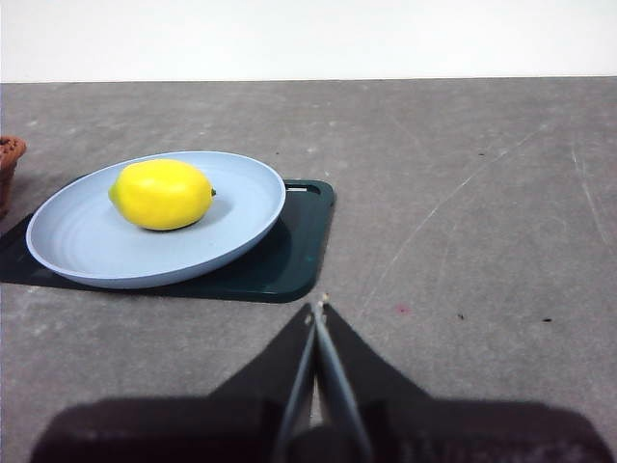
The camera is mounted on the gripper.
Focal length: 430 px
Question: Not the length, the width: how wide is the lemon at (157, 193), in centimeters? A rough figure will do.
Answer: It measures about 7 cm.

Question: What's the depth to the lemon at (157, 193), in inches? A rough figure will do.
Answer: Depth: 13 in.

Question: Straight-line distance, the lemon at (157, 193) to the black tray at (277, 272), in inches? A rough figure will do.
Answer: About 4 in.

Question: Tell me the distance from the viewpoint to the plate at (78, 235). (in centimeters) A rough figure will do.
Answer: I'd say 35 cm.

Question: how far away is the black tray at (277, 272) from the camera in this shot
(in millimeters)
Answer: It's 317 mm away.

